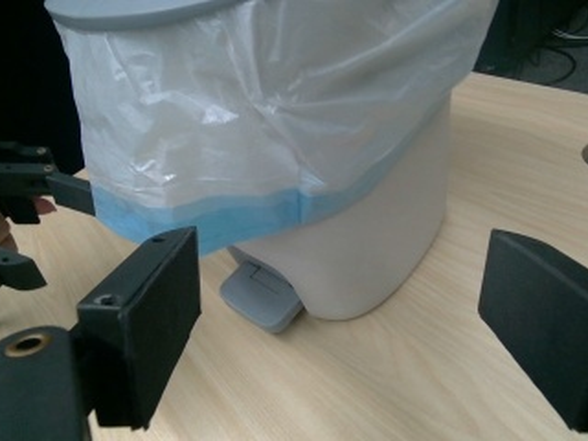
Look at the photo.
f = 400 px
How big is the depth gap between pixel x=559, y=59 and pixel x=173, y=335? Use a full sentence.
With pixel x=173, y=335 set to zero depth, pixel x=559, y=59 sits at 60.6 inches.
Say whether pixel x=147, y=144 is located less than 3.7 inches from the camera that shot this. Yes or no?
no
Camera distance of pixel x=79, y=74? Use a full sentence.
Measured from the camera, pixel x=79, y=74 is 7.0 inches away.
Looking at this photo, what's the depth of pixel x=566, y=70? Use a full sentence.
Pixel x=566, y=70 lies at roughly 61.6 inches from the camera.
